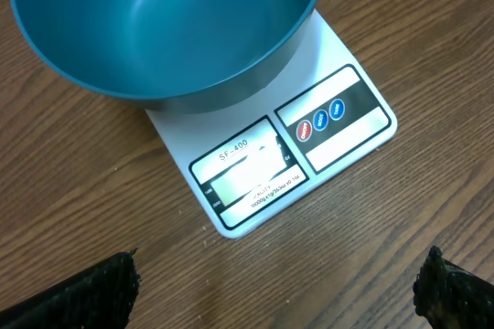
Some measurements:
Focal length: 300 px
**With respect to the gripper, is the white scale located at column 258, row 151 located on the left or on the right? Tell me briefly.**
Left, as far as I can tell.

**Is the white scale beyond where the jaws end up after a 94 millimeters advance along their pointing direction? Answer yes or no.**
yes

